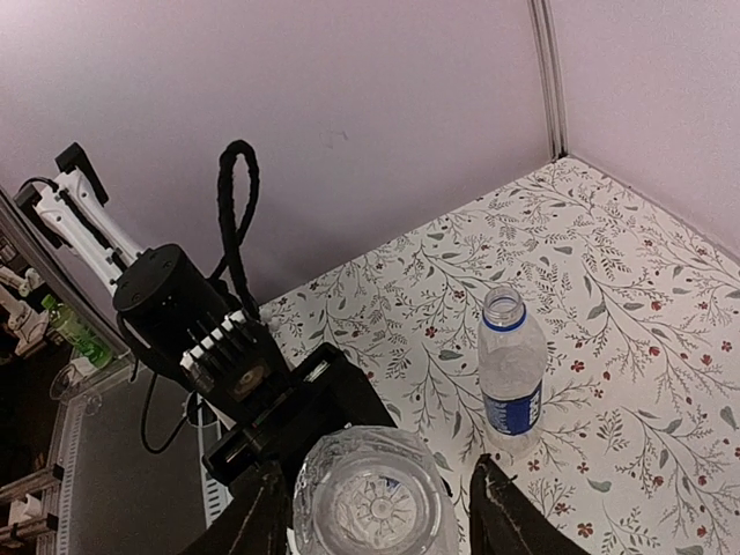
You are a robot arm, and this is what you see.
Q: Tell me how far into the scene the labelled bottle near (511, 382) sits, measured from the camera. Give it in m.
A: The distance from the camera to the labelled bottle near (511, 382) is 0.279 meters.
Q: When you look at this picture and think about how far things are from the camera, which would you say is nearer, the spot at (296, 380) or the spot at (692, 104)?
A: In the comparison between the spot at (296, 380) and the spot at (692, 104), the closer to the camera is the spot at (296, 380).
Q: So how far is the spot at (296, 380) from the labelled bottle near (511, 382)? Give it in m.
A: As the crow flies, the spot at (296, 380) to the labelled bottle near (511, 382) is 0.168 meters.
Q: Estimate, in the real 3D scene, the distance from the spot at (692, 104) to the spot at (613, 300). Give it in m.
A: From the spot at (692, 104) to the spot at (613, 300) it is 0.322 meters.
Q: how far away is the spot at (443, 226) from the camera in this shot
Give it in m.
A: The range from the camera to the spot at (443, 226) is 0.705 meters.
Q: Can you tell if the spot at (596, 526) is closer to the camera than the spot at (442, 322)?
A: Yes.
